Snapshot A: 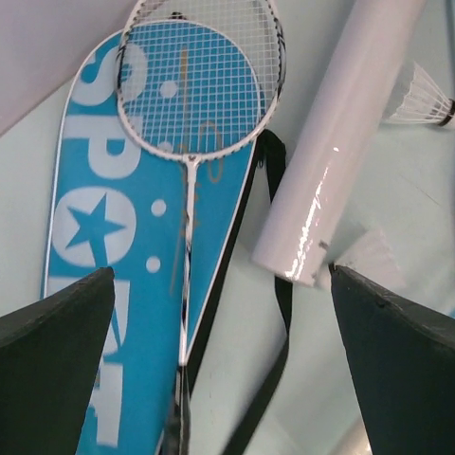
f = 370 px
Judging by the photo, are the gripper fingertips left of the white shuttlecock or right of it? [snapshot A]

left

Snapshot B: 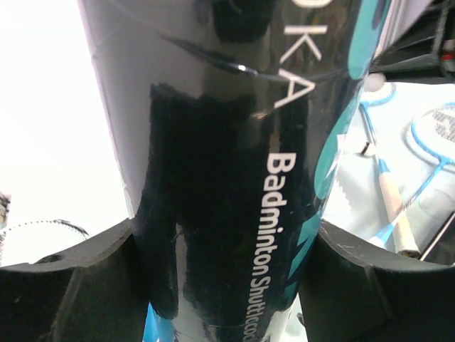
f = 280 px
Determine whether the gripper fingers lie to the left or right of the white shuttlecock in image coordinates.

left

